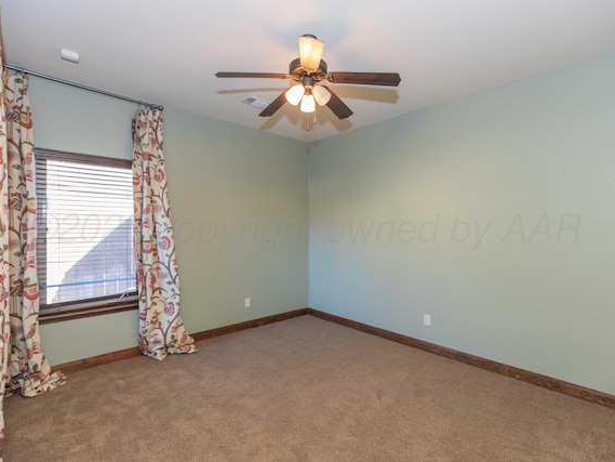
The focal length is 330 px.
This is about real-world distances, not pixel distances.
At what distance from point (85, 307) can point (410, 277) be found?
10.9ft

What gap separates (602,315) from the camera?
2521mm

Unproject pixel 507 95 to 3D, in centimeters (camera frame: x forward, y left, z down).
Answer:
(298, -181, -122)

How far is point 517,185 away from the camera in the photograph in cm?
293

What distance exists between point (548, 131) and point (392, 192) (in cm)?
156

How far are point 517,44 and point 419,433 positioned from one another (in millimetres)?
2771

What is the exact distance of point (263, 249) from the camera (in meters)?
4.43

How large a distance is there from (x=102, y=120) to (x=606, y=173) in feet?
14.2

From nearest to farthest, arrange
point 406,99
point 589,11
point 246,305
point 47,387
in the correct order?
1. point 589,11
2. point 47,387
3. point 406,99
4. point 246,305

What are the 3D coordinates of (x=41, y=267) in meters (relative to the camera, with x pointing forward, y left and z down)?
(2.85, 2.33, 0.32)

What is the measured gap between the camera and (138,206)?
10.7 ft

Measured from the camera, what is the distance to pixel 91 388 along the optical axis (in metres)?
2.65

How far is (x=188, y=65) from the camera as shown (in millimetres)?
2658

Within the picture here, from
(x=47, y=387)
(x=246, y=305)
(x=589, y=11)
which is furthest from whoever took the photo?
(x=246, y=305)

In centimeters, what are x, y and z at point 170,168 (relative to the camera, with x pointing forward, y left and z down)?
(358, 151, -69)

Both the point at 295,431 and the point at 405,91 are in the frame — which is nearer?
the point at 295,431

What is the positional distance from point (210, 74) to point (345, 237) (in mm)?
2562

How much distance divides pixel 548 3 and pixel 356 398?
291 centimetres

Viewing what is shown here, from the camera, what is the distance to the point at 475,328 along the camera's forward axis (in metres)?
3.21

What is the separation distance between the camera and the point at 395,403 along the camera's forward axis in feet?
8.18

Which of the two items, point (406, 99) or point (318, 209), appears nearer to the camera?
point (406, 99)

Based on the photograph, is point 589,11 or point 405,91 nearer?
point 589,11

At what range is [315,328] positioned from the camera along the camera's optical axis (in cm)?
429
